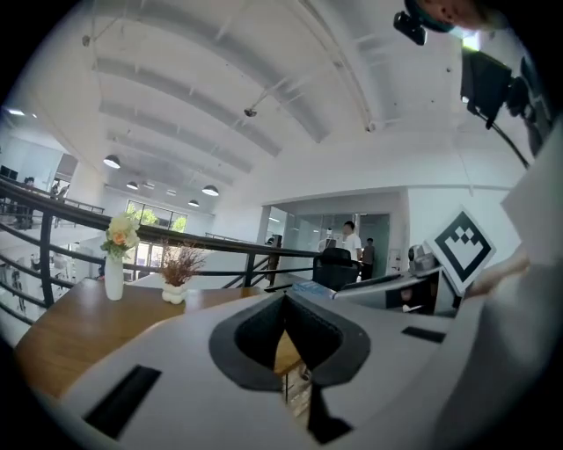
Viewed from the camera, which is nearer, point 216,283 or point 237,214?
point 216,283

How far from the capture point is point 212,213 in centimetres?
590.6

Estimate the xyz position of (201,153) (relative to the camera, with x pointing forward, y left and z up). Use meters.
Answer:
(3.892, 2.919, 2.543)

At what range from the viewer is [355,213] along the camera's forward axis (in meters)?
3.854

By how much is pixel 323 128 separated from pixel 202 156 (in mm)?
4110

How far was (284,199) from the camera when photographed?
329.1 cm

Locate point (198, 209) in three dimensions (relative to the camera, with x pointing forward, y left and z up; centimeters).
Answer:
(553.9, 398.5, 73.6)

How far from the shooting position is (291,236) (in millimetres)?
5336

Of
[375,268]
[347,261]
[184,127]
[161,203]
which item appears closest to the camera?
[347,261]

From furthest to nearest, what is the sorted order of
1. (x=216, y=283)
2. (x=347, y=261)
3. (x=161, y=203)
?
1. (x=161, y=203)
2. (x=216, y=283)
3. (x=347, y=261)

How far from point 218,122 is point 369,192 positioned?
386.8cm

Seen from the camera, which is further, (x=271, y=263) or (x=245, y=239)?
(x=245, y=239)

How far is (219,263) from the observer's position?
2225 millimetres

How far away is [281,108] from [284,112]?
4.35 inches

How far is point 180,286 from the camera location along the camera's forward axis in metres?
0.436

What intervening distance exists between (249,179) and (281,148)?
1.828 meters

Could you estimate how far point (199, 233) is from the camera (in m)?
5.579

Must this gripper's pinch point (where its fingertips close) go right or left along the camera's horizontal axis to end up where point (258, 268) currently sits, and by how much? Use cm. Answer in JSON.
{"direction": "left", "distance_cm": 59.9}

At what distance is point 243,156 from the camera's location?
422.4cm

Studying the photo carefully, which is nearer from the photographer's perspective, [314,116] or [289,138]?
[314,116]

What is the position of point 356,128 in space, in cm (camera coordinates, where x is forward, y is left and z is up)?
(226.6, -156.0, 208.0)

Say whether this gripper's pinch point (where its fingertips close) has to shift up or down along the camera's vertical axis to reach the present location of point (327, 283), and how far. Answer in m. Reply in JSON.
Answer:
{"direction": "down", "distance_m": 0.575}

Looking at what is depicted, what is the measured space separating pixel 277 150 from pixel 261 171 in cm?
92.0

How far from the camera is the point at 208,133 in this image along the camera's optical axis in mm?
3127

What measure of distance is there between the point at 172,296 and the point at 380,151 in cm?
306.3

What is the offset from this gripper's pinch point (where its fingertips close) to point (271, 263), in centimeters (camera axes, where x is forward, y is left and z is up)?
(310.2, 32.0, -89.0)

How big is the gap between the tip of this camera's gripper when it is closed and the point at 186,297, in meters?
0.680
